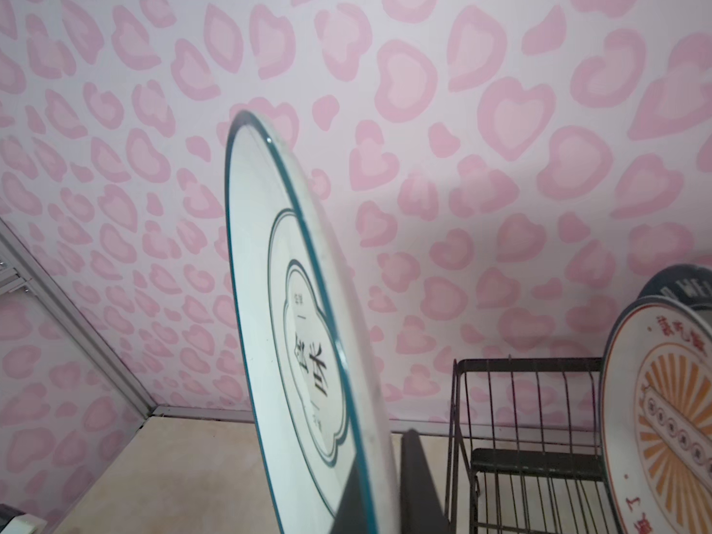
Next: the black emblem at pixel (296, 335) or the point at (215, 31), which is closer to the camera? -> the black emblem at pixel (296, 335)
Depth reading at the orange-sunburst plate at pixel (688, 427) in mm? -> around 183 mm
Under 200 mm from the camera, the point at (398, 65)? -> no
Straight-line distance, the point at (209, 251) to the orange-sunburst plate at pixel (688, 427) in mm? -> around 590 mm
